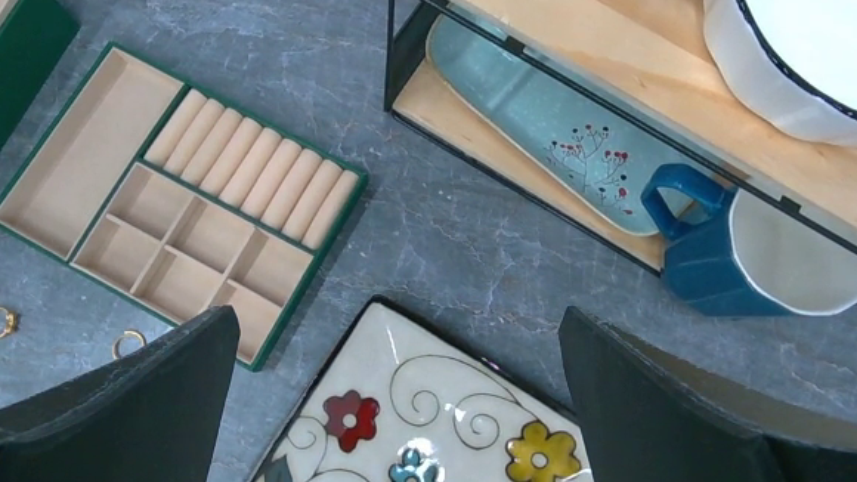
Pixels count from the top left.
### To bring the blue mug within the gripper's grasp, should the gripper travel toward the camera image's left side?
No

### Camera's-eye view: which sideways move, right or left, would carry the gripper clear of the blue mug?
Left

